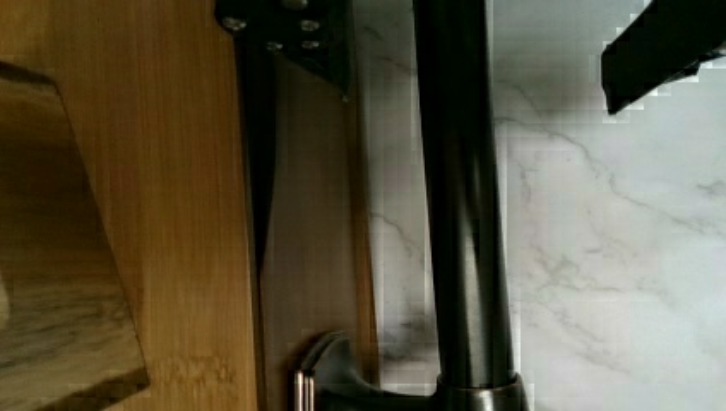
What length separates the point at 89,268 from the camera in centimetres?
11.7

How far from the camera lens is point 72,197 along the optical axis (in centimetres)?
12.1

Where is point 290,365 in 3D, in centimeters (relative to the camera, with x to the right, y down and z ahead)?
(-2.2, 4.5, 14.3)

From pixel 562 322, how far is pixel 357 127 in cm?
12.2

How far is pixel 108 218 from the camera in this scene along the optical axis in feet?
0.413

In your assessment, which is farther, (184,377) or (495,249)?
(495,249)

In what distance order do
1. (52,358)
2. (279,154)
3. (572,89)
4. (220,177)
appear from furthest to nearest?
(572,89), (279,154), (220,177), (52,358)

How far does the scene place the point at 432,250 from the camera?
15.7cm

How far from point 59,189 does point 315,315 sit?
8.3 cm

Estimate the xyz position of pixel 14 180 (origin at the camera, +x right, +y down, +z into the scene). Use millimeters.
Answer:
(-73, -4, 108)

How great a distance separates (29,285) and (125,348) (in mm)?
26

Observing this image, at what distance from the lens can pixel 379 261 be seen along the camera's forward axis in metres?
0.241

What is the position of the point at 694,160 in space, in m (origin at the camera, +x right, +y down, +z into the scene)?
(0.130, -0.016, 0.213)

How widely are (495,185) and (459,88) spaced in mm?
30

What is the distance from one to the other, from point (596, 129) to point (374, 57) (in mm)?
102

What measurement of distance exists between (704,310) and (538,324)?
6.4 cm

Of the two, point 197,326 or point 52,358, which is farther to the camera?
point 197,326

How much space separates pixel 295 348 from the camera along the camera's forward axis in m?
0.147

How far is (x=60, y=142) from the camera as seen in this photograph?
0.408 ft

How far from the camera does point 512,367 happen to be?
0.152 metres

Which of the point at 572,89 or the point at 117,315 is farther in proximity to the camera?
the point at 572,89

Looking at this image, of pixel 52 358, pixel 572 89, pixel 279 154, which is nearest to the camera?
pixel 52 358

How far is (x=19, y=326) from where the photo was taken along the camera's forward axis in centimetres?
9.6
